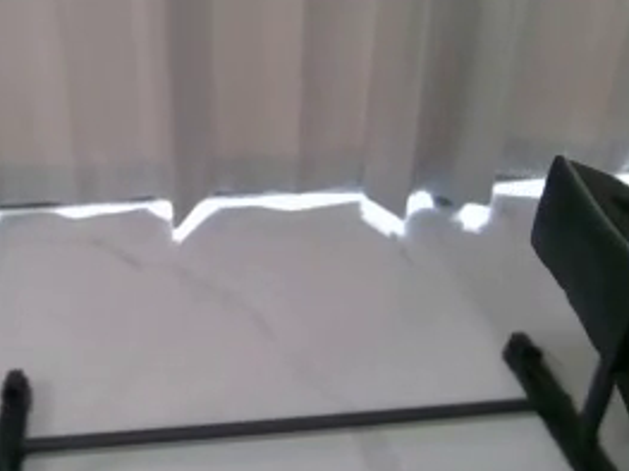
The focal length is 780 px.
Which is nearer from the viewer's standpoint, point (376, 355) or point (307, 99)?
point (376, 355)

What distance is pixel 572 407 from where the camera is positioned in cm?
108.4

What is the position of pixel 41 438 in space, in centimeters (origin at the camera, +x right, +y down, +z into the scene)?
(-35.2, 26.4, 97.5)

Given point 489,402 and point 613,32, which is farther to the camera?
point 613,32

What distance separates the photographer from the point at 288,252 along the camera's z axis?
1.37 meters

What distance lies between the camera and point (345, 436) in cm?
103.9

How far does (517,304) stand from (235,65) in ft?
1.96

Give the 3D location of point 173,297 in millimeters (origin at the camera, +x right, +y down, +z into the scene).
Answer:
(-229, 100, 1247)

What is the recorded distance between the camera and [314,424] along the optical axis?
1052 mm

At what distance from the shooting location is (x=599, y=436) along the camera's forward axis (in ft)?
3.33

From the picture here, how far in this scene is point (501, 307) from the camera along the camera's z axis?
1.30 metres

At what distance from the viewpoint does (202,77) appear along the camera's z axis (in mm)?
1298

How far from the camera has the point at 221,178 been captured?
4.620ft

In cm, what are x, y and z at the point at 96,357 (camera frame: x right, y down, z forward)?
(-31.9, 18.0, 111.9)

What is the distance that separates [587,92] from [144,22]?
79.5cm

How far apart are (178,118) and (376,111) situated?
0.35 meters

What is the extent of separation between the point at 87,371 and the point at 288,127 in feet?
1.83

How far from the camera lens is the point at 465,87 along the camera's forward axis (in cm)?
140.2

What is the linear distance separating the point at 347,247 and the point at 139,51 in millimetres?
493

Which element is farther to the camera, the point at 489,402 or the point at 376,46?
the point at 376,46

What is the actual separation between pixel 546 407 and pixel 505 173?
54.5cm
